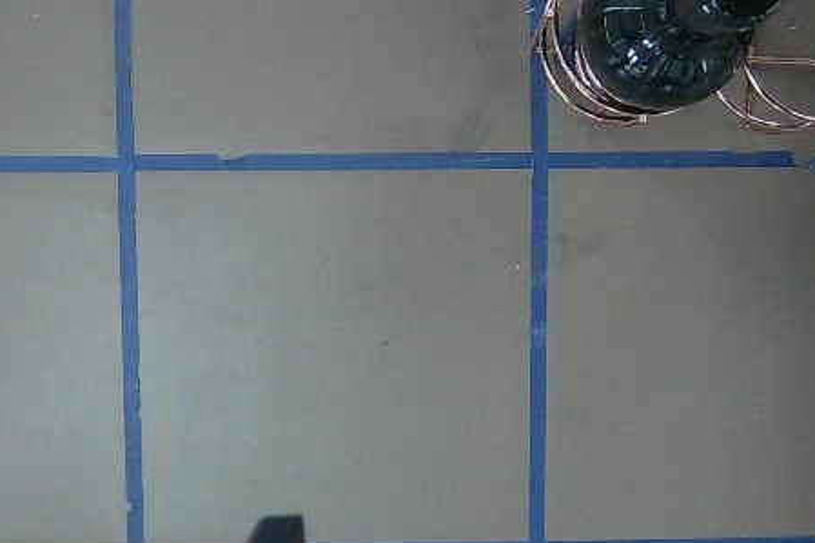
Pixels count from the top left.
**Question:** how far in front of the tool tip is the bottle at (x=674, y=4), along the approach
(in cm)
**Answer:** Approximately 14.1 centimeters

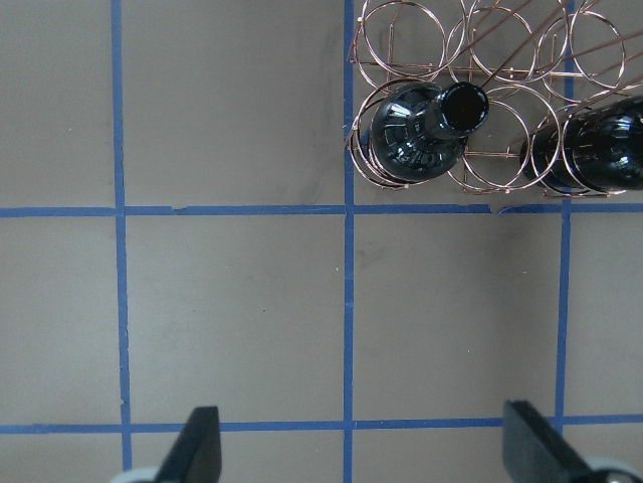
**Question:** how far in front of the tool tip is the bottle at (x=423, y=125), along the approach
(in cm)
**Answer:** Approximately 14.3 centimeters

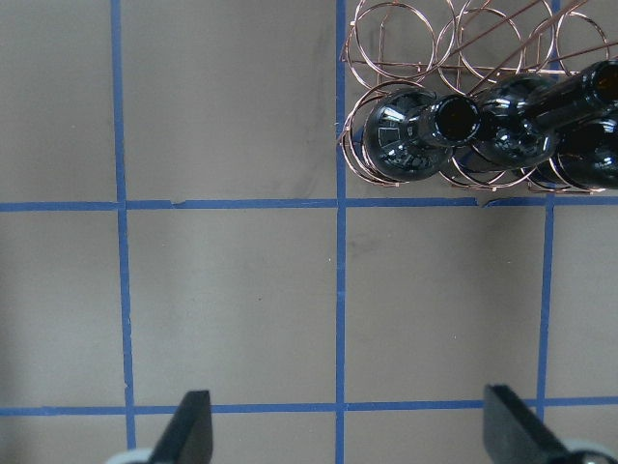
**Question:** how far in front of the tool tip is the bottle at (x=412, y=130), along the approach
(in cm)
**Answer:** Approximately 14.8 centimeters

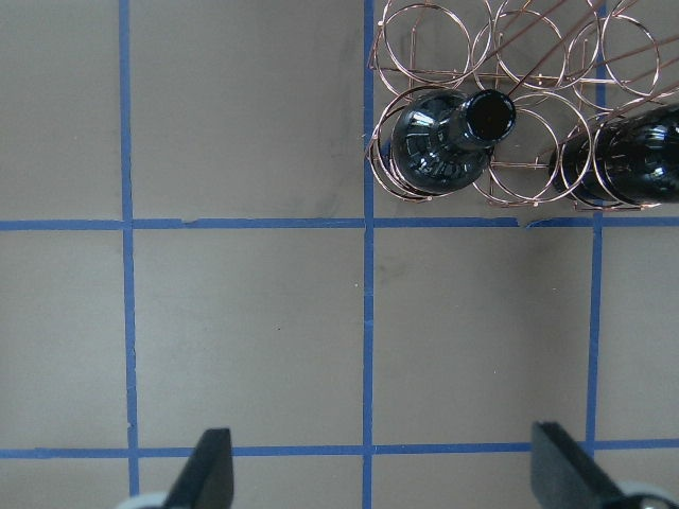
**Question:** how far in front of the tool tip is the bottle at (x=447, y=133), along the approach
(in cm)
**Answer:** Approximately 14.3 centimeters

